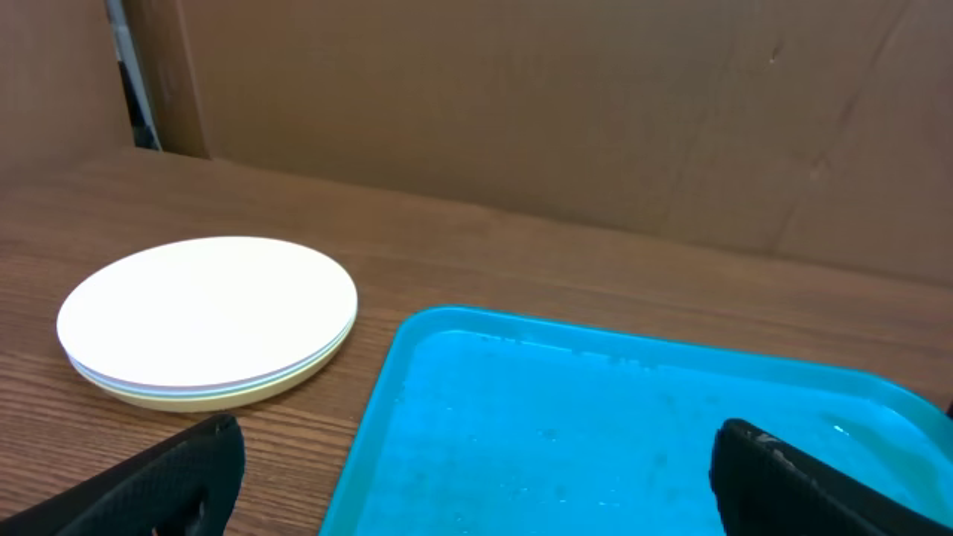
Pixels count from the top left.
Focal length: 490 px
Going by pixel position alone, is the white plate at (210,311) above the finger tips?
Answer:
Yes.
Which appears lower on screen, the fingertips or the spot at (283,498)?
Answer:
In the frame, the spot at (283,498) appears lower than the fingertips.
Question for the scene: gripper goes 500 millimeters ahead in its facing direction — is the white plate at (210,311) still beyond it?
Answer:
no
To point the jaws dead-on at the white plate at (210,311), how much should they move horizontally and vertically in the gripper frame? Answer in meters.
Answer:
It's 0.205 meters to the left and 0.118 meters down in the gripper's frame.
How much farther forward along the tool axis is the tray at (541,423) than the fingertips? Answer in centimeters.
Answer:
It's 16.9 centimeters.
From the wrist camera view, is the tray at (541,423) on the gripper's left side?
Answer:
no
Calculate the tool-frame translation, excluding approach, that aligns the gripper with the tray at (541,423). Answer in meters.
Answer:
The sideways and vertical offset from the gripper's axis to the tray at (541,423) is 0.041 meters to the right and 0.157 meters down.
